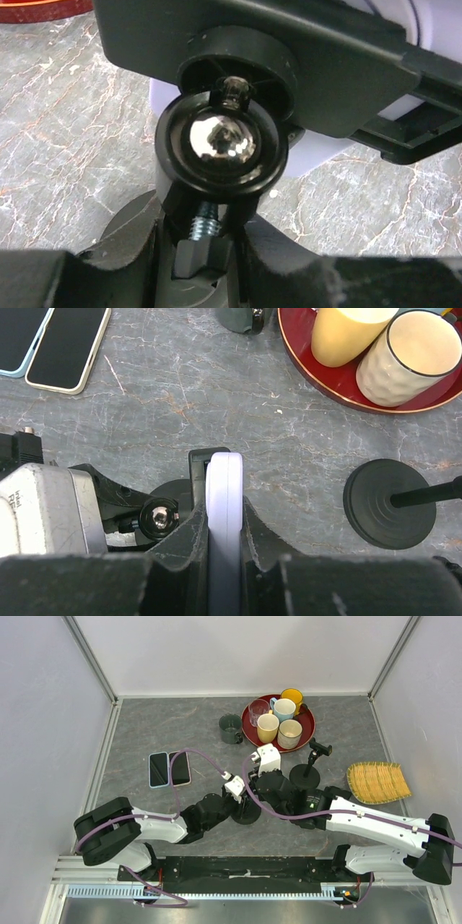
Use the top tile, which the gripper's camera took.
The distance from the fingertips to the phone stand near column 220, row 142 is 8.0 cm.
